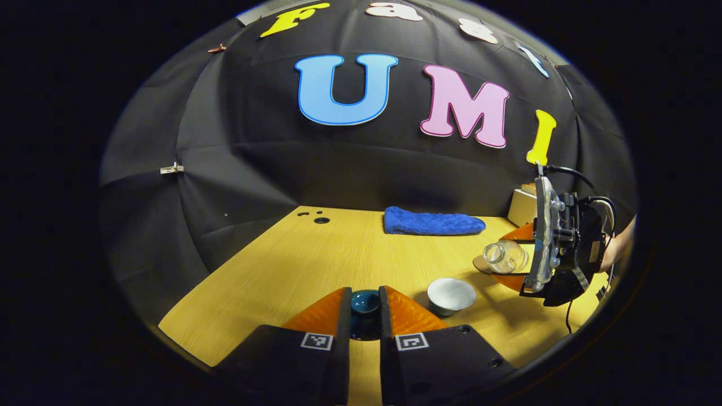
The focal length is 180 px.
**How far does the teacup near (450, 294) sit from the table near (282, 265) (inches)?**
12.9 in

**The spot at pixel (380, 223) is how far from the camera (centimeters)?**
59.1 cm

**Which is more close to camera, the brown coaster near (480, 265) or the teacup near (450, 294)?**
the teacup

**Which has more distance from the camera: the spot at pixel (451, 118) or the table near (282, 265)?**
the spot at pixel (451, 118)

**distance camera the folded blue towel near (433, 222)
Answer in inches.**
23.3 in

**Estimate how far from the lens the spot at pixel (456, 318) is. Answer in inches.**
8.0 in

